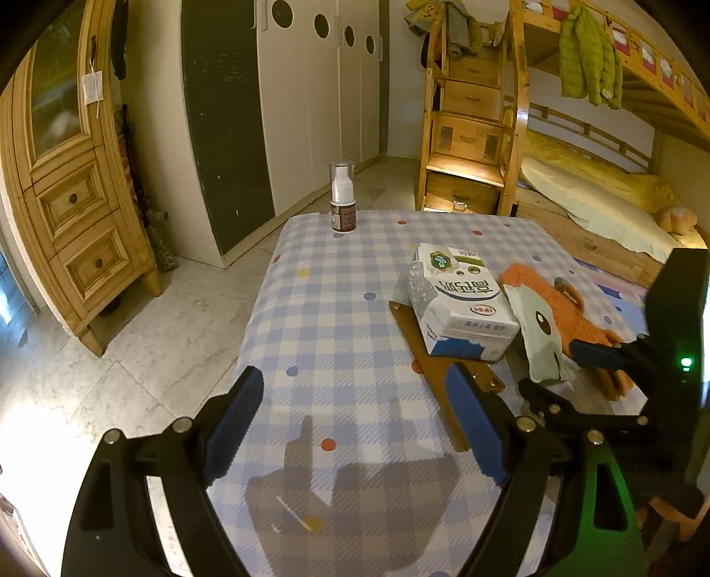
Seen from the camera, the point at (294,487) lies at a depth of 135 millimetres.
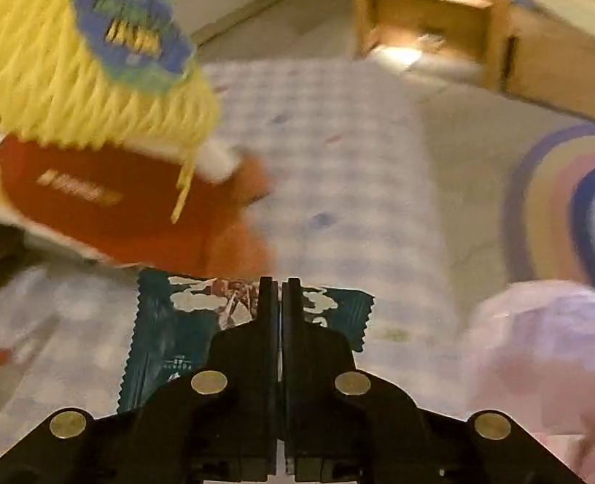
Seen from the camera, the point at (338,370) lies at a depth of 91 millimetres.
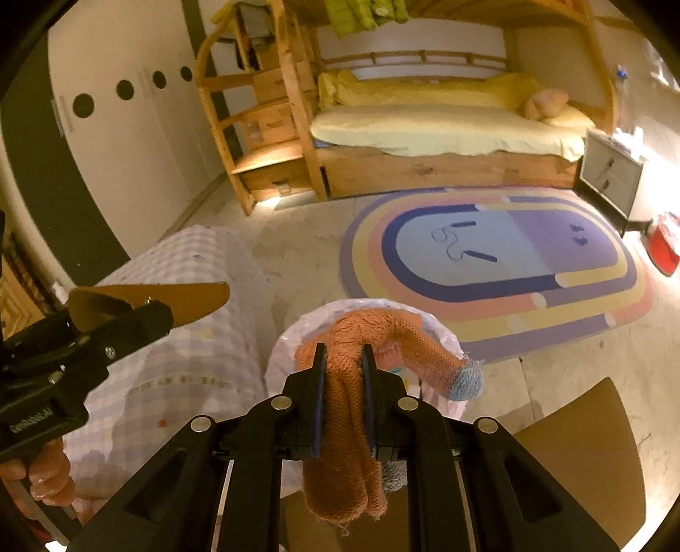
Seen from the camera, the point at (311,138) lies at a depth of 1064 millimetres.
